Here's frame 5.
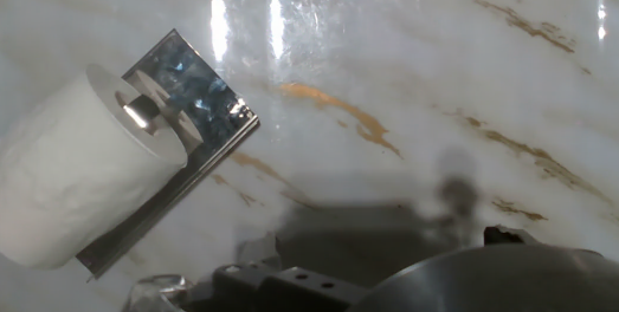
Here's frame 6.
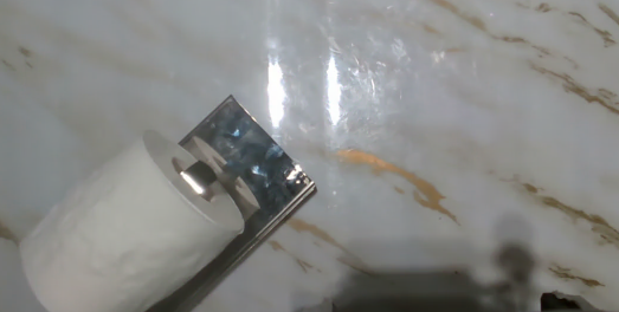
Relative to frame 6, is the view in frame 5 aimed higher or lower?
Lower.
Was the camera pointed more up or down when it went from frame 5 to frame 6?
Up.
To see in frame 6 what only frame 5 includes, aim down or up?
Down.
